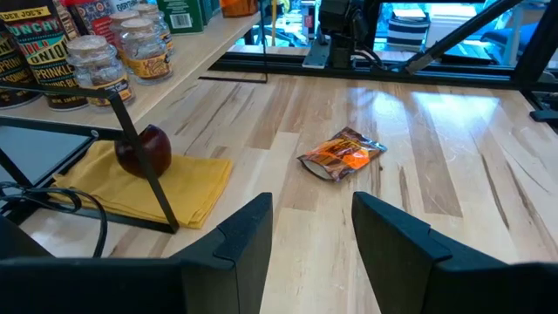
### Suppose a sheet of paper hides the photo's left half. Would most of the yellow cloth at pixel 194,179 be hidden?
yes

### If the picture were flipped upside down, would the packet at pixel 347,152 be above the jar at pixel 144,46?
yes

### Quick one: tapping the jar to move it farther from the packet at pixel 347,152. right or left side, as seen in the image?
right

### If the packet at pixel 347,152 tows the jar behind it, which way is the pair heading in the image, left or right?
right

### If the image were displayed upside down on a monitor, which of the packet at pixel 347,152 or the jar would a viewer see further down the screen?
the jar

